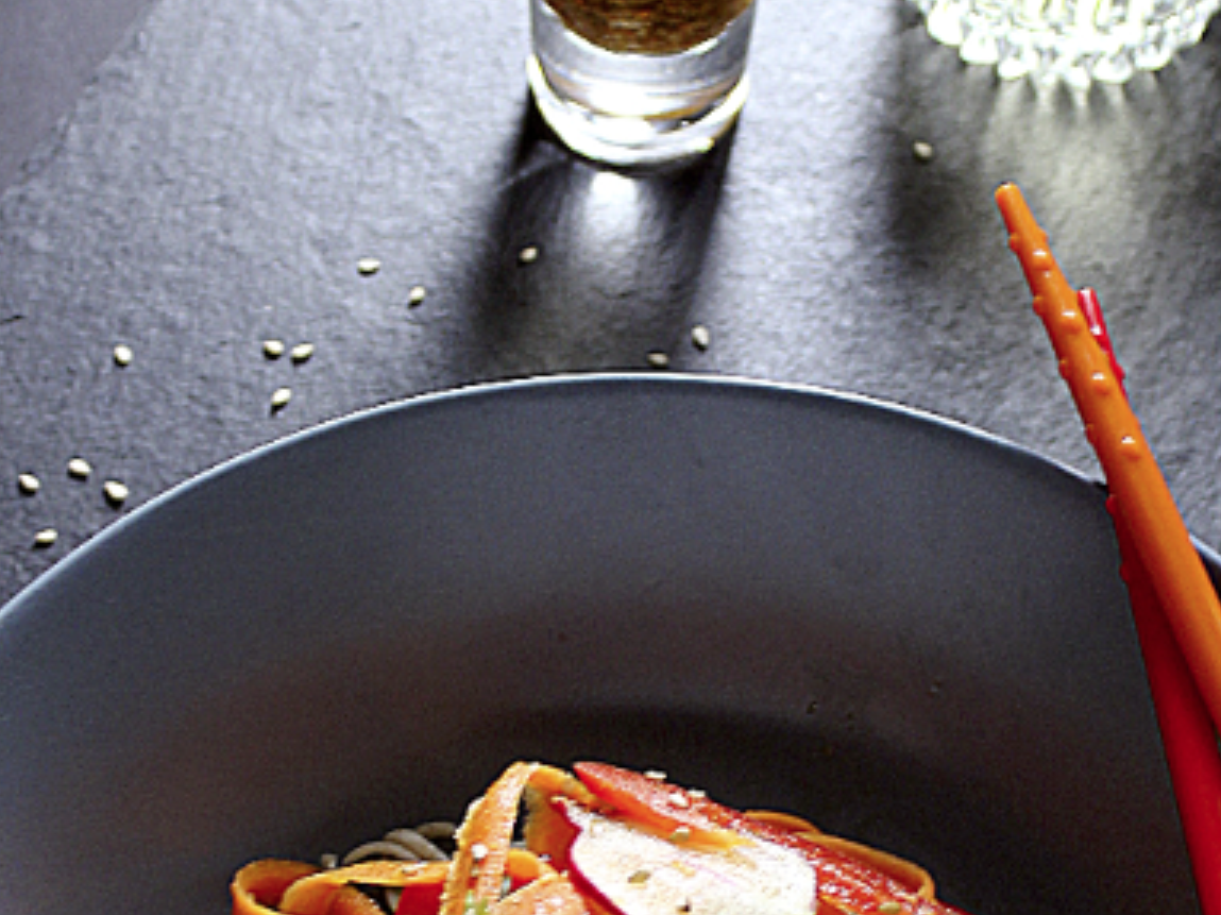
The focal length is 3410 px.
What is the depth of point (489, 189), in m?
0.606
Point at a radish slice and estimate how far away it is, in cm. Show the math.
Position in the image: (693, 881)
Edges: (569, 856), (814, 903)
Apparent span = √((814 - 569)² + (903 - 856)²) = 249 px
True span ≈ 3.4 cm
Depth = focal length · true span / apparent span = 3410 · 3.4 / 249 = 46.6 cm
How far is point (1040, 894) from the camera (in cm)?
49.9
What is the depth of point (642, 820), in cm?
47.5
